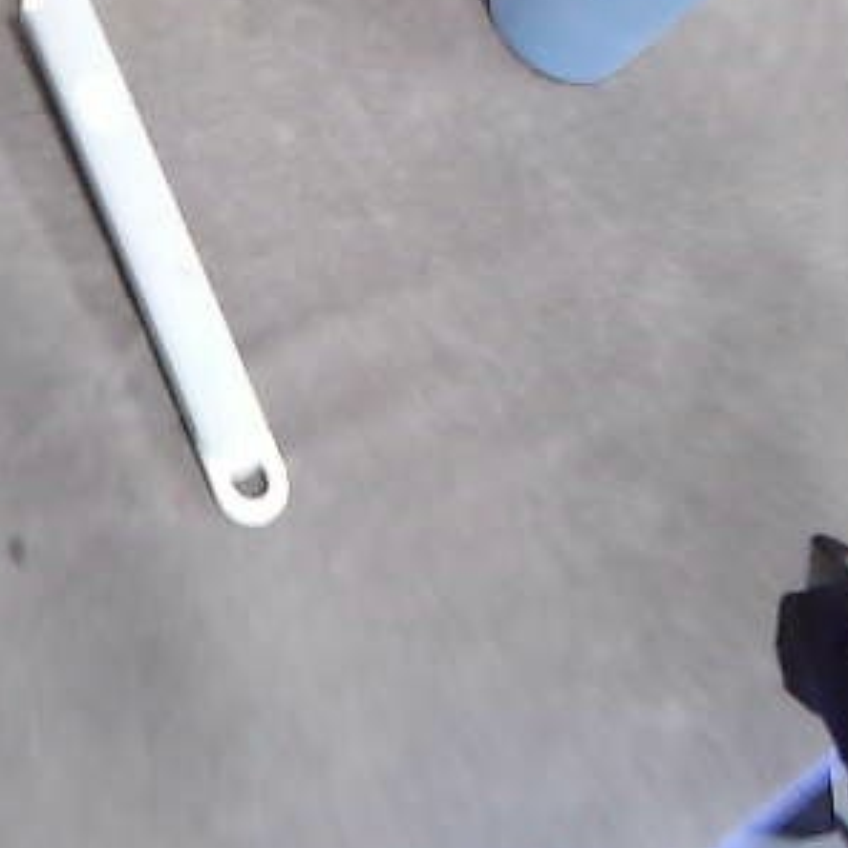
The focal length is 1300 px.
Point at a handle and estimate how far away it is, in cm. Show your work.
Position in the image: (184, 319)
Endpoints: (123, 266), (189, 239)
Apparent span = √((189 − 123)² + (266 − 239)²) = 71 px
Real span ≈ 2.0 cm
Depth = focal length × real span ÷ apparent span = 1300 × 2.0 ÷ 71 = 36.6 cm
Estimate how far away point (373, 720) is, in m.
0.330
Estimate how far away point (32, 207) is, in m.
0.366
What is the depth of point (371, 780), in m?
0.323
